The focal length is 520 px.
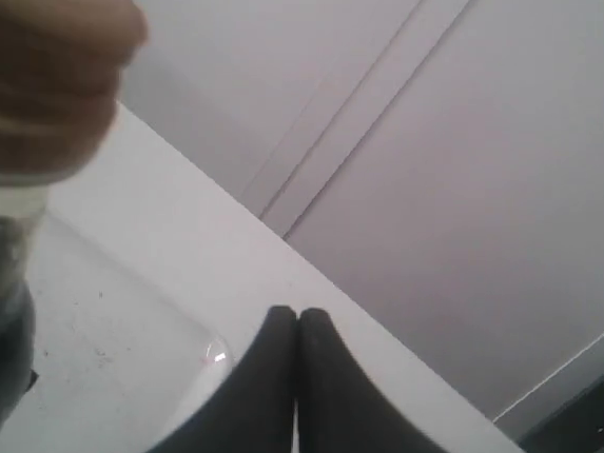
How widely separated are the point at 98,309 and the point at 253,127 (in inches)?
28.31

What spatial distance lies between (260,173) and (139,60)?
341mm

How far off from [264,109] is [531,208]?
527mm

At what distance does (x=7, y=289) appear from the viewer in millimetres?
103

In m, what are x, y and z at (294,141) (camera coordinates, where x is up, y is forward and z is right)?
(0.167, 1.013, -0.014)

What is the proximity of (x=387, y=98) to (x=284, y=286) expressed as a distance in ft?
1.781

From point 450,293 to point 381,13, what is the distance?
1.757 feet

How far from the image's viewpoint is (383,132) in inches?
38.11

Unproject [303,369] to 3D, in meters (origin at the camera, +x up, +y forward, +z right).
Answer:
(-0.025, 0.094, 0.000)

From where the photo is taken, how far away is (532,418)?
1026mm

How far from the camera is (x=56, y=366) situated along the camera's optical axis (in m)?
0.306

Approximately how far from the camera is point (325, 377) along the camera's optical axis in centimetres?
8.6

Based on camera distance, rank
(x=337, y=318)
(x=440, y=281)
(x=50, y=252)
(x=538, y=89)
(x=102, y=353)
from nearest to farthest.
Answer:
(x=102, y=353), (x=50, y=252), (x=337, y=318), (x=538, y=89), (x=440, y=281)

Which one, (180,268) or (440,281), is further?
(440,281)

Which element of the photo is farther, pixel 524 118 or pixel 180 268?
pixel 524 118

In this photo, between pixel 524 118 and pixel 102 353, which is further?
pixel 524 118

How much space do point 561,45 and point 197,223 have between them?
707 mm

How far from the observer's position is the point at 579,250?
92.8 cm

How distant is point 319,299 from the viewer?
558 millimetres

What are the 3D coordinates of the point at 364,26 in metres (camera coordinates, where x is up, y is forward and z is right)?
(0.362, 0.935, 0.113)

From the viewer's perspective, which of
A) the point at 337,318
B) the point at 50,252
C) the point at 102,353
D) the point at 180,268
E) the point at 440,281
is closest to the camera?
the point at 102,353

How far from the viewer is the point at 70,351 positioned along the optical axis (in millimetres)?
319

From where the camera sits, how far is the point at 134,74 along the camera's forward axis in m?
1.068
